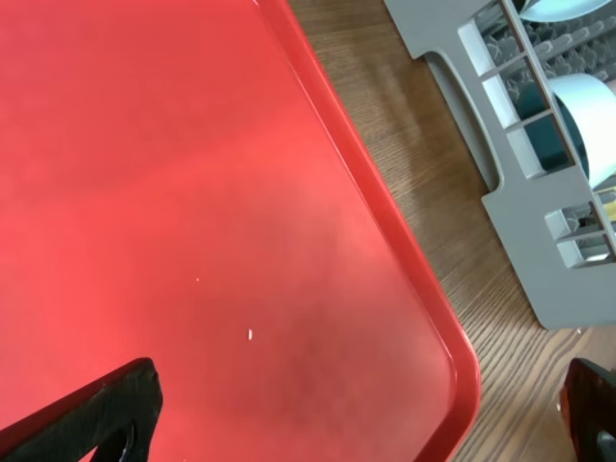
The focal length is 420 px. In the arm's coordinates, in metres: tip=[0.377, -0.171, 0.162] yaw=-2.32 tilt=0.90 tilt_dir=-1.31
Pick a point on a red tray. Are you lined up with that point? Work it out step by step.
Red tray: at (182, 235)
Going straight down, the gripper lands at: (190, 358)
Error right in the picture: about -0.012 m
Error up in the picture: about 0.070 m
Picture right, in the arm's axes = (cos(yaw), sin(yaw)) = (cos(-2.32), sin(-2.32)) = (-0.681, -0.732)
Picture up, in the arm's axes = (-sin(yaw), cos(yaw)) = (0.732, -0.681)
Move = error right * picture right + error up * picture up = -0.012 * (-0.681, -0.732) + 0.070 * (0.732, -0.681) = (0.059, -0.039) m
New position = tip + move = (0.377, -0.171) + (0.059, -0.039) = (0.436, -0.210) m
Distance to move = sqrt(0.059^2 + (-0.039)^2) = 0.071 m
Lined up (within 0.02 m)? 0.071 >= 0.02, so no
